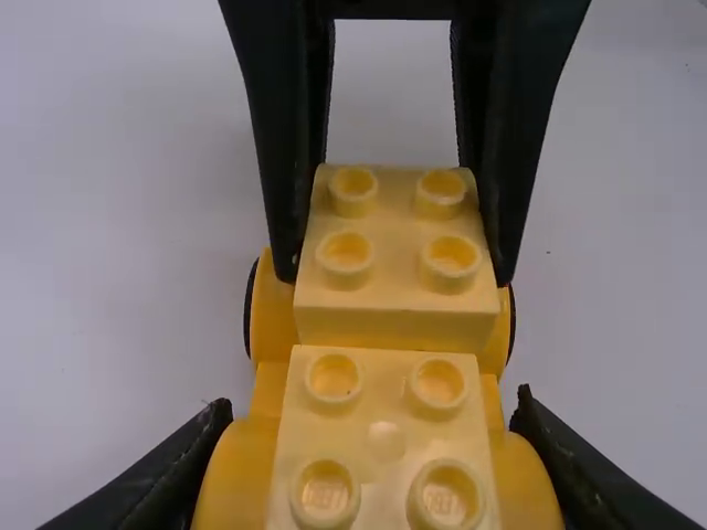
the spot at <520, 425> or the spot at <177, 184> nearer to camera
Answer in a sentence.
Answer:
The nearer to the camera, of the spot at <520, 425> and the spot at <177, 184>, is the spot at <520, 425>.
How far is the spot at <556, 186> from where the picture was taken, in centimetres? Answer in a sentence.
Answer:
The spot at <556, 186> lies at roughly 16.8cm from the camera.
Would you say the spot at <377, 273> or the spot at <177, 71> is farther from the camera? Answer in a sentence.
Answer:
From the camera's viewpoint, the farther of the spot at <377, 273> and the spot at <177, 71> is the spot at <177, 71>.
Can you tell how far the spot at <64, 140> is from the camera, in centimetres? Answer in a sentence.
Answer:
From where the picture was taken, the spot at <64, 140> is about 17.2cm away.
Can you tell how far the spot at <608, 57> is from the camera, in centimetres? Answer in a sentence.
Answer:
The spot at <608, 57> is at a depth of 24.9cm.
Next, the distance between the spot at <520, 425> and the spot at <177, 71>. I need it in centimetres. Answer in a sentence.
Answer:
The real-world distance between the spot at <520, 425> and the spot at <177, 71> is approximately 22.1cm.
